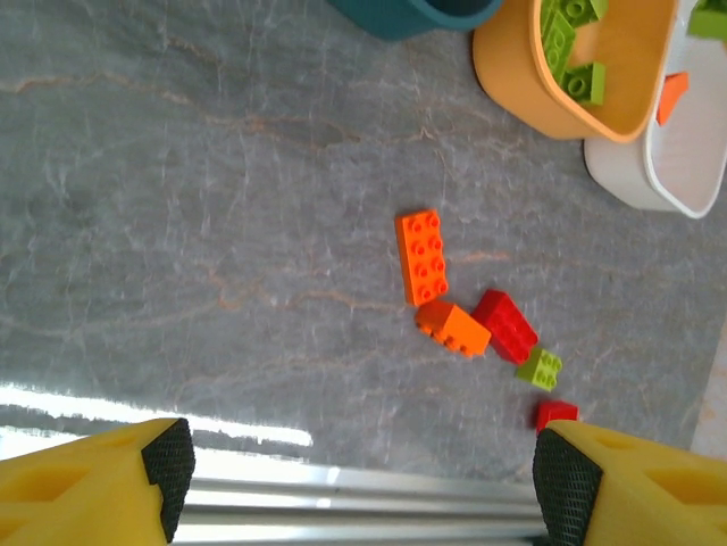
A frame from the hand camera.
Q: In pixel coordinates where y counts downward from the top row, which of the orange brick at column 417, row 230 or the red lego at column 514, row 341 has the larger y value?
A: The red lego
Q: If you spun the picture half a turn, which of the red lego at column 514, row 341 or the orange brick at column 417, row 230 would sit higher in the frame?
A: The red lego
Q: Swiping the red lego at column 514, row 341 away from the gripper: left or right, from the camera's view?
A: Right
